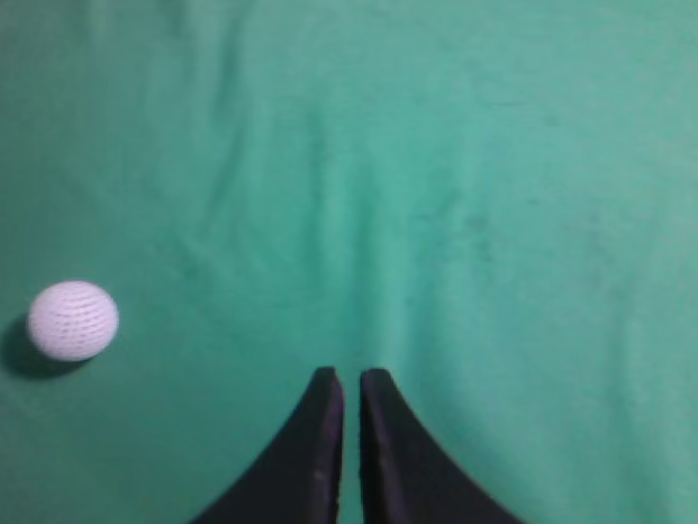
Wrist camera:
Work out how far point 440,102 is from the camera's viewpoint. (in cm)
33.4 cm

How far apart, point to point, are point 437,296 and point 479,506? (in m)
0.231 m

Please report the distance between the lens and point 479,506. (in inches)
2.8 in

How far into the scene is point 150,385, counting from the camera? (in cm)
28.8 cm

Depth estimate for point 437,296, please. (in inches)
11.8 in

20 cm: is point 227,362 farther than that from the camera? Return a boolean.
True

